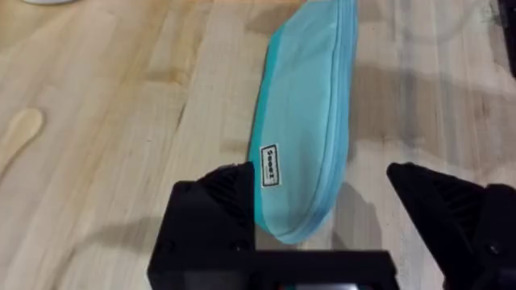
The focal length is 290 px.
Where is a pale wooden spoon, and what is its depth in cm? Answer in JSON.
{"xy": [26, 124], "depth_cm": 26.4}
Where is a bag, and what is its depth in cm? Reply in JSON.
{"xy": [298, 149], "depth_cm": 20.7}
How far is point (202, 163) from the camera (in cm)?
27.6
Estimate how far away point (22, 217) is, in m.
0.239
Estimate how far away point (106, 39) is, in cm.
30.9
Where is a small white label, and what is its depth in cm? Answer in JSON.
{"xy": [271, 180], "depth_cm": 22.6}
